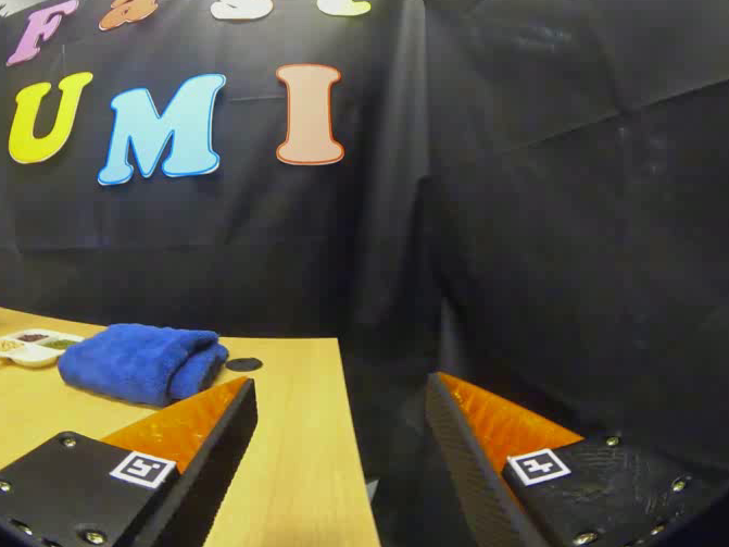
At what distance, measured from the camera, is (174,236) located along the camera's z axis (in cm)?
62.3

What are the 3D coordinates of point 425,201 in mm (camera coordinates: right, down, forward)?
(123, -162, 690)

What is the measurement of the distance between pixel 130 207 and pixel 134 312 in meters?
0.250

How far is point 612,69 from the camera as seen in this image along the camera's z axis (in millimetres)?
352

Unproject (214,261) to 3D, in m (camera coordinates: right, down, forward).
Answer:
(-0.288, -0.022, 0.644)

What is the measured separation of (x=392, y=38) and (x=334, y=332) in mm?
742

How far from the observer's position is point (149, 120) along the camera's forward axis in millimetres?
578

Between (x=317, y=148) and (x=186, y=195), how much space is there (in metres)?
0.281

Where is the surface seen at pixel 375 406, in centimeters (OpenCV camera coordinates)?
(2.6, 33.1, 72.5)

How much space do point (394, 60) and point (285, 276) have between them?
1.873 feet

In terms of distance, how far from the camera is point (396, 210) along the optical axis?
67.6 centimetres

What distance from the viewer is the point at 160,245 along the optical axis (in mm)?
620

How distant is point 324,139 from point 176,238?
36.8 centimetres

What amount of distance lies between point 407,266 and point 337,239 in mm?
152

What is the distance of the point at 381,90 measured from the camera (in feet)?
2.111

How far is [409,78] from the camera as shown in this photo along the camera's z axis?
633mm

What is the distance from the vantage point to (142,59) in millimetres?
552

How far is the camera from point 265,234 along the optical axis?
655 mm
